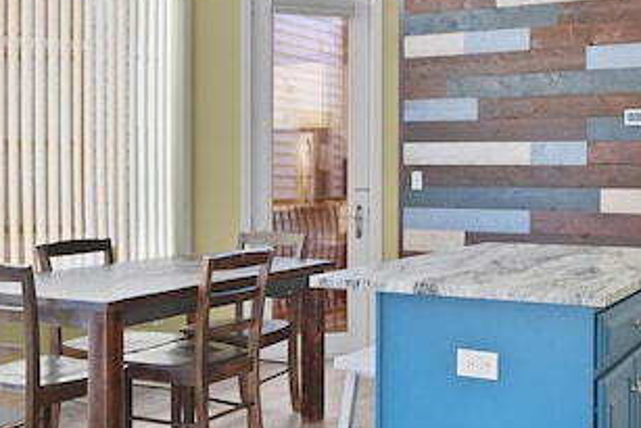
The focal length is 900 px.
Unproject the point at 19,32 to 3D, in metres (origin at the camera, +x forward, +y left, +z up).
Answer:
(4.34, 1.40, 0.85)

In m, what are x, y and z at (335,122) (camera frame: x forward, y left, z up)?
(5.66, -0.10, 0.58)

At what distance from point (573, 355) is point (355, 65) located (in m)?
3.75

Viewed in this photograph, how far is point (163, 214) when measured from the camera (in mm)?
5209

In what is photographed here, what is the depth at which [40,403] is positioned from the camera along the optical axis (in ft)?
10.1

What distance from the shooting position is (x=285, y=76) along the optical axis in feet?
18.2

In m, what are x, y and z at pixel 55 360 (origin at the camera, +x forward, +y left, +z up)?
(3.50, 0.98, -0.54)

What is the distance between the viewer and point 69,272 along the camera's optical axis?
3.77 metres

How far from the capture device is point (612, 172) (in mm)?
4814

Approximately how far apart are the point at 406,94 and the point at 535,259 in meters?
2.78

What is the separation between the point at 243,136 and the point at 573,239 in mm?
2015

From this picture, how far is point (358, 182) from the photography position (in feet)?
18.6

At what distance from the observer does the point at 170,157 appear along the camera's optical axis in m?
5.24

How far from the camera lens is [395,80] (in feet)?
18.4

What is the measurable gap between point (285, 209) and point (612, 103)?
81.2 inches

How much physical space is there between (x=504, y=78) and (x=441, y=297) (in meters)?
3.07

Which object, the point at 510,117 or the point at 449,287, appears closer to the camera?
the point at 449,287

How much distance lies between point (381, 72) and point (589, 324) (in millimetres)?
3673

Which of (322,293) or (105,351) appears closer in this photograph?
(105,351)

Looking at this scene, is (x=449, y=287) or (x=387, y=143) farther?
(x=387, y=143)

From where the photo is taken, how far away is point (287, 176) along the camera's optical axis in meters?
5.56

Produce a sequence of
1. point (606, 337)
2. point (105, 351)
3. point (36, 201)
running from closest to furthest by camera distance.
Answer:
point (606, 337) → point (105, 351) → point (36, 201)

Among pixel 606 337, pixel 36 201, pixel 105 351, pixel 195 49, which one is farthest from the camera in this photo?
pixel 195 49
